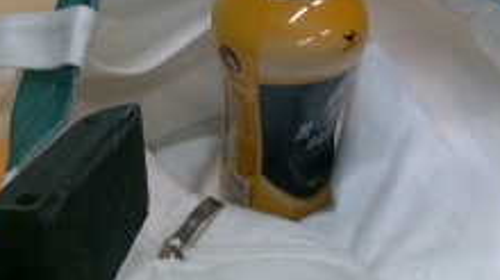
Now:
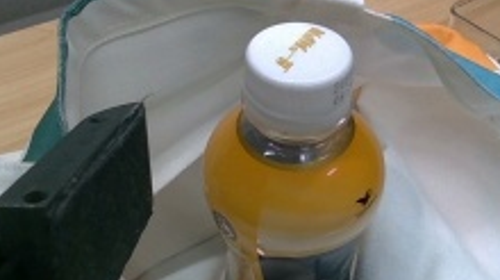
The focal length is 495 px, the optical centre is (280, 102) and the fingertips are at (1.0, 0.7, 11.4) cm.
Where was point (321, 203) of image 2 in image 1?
[314, 32]
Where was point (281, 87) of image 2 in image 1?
out of view
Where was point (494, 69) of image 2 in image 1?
out of view
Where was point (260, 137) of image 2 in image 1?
out of view
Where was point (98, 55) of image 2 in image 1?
out of view
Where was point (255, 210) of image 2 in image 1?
[257, 40]
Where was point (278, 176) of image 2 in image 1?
[278, 8]
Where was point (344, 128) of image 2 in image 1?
out of view
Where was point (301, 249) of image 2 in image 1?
[294, 76]
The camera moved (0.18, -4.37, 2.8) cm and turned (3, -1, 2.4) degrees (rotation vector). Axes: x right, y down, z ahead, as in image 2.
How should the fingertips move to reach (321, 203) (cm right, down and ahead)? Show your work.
In image 1: (314, 32)
Lens distortion: small
Corrected for the turn = (314, 32) rotated by (-3, 1, -2.4) degrees = (320, 57)
Disparity in y = 57 - 203 = -146 px
Pixels from centre = 57 - 102 = -45 px
Depth = (focal length * move down - pixels from centre * move ahead) / disparity = (495 * (-4.37) - (-45) * 2.8) / (-146) = (-2163.15 - (-126)) / (-146) = -2037.15 / (-146) = 14.0 cm
Right of the camera = (x - centre x) * depth / focal length = (321 - 280) * 14.0 / 495 = 1.2 cm
Down from the camera = (y - centre y) * depth / focal length = (203 - 102) * 14.0 / 495 = 2.9 cm
From the fingertips = (right, down, depth) - fingertips = (1.2, 2.9, 14.0) - (1.0, 0.7, 11.4) = (0.2, 2.2, 2.6) cm
Would closing now pinch that exact spot? no
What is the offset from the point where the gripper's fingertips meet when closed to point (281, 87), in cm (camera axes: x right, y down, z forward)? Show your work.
In image 1: out of view, so can't triangulate
Depth: about 12.4 cm
Right of the camera = (x - centre x) * depth / focal length = (281 - 280) * 12.4 / 495 = 0.0 cm
Down from the camera = (y - centre y) * depth / focal length = (87 - 102) * 12.4 / 495 = -0.4 cm
From the fingertips = (right, down, depth) - fingertips = (0.0, -0.4, 12.4) - (1.0, 0.7, 11.4) = (-1.0, -1.1, 1.0) cm
Would closing now pinch that exact spot? maybe
